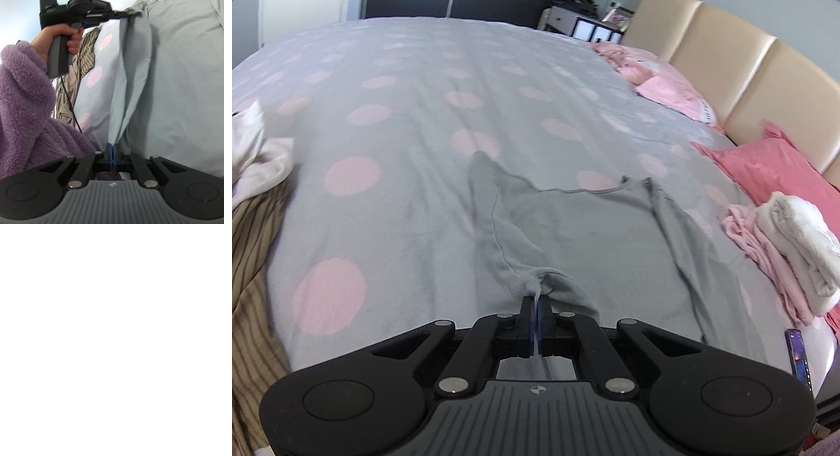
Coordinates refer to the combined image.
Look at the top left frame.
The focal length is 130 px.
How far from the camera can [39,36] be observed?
162 mm

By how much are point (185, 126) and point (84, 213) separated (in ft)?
0.52

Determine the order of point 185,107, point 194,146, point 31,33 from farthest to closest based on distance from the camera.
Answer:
1. point 31,33
2. point 185,107
3. point 194,146

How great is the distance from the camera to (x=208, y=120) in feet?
0.42

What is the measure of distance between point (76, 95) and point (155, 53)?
0.937ft

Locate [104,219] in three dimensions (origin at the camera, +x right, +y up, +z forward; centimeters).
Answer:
(-0.3, -3.8, 3.4)

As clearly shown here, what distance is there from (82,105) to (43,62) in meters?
0.20

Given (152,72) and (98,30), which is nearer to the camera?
(152,72)

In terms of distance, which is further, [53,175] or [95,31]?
[95,31]

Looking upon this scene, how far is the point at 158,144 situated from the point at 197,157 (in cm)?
6.1

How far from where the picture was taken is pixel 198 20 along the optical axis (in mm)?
168

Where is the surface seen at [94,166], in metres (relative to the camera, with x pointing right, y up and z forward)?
(-0.012, -0.038, 0.085)

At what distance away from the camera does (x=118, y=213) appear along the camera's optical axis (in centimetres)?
3.7

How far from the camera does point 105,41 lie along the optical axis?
0.41 metres

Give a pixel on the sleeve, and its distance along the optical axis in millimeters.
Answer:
(12, 103), 122 millimeters

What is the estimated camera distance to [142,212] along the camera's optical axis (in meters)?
0.04

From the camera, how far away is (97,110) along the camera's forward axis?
30.4 cm

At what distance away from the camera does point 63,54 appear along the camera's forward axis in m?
0.19
